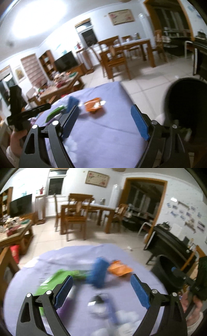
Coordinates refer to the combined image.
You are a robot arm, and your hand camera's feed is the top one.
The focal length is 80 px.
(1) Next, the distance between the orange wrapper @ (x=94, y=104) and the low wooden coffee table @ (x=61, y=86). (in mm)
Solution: 1774 mm
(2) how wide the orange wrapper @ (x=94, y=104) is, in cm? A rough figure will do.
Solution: 8 cm
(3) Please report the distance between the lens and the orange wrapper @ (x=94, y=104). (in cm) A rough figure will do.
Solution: 28 cm
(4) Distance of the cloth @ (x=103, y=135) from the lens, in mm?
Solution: 175 mm
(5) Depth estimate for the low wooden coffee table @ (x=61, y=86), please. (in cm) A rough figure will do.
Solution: 175 cm
